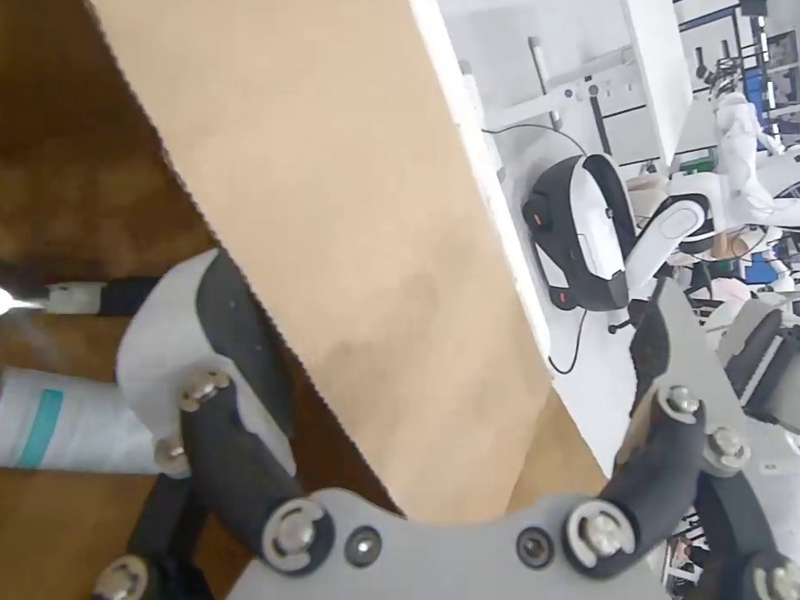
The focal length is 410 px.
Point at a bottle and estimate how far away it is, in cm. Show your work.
Position in the image: (78, 433)
Opposite edges: (24, 468), (30, 371)
Apparent size = sqrt((30 - 24)**2 + (468 - 371)**2) = 97 px
Physical size ~ 3.8 cm
Distance = focal length * physical size / apparent size = 410 * 3.8 / 97 = 16.1 cm
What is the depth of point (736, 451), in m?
0.075
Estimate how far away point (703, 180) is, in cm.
159.8
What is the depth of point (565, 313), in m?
2.151
